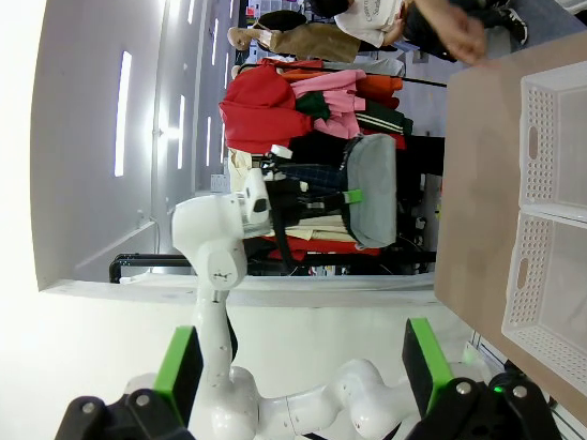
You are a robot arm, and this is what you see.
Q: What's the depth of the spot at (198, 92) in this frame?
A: 202.6 in
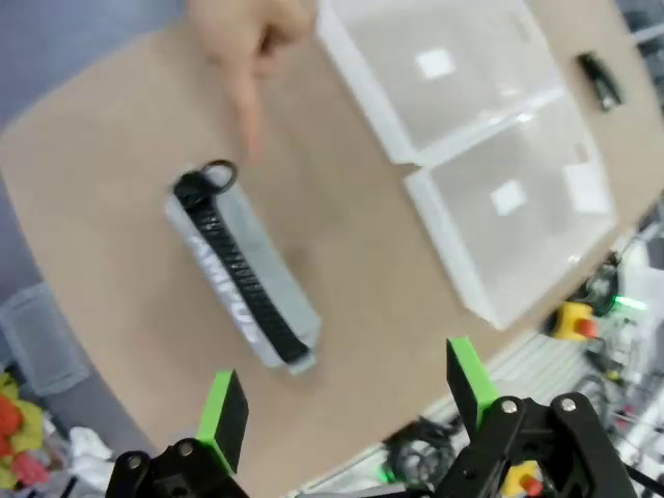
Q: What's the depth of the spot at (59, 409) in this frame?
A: 42.8 in
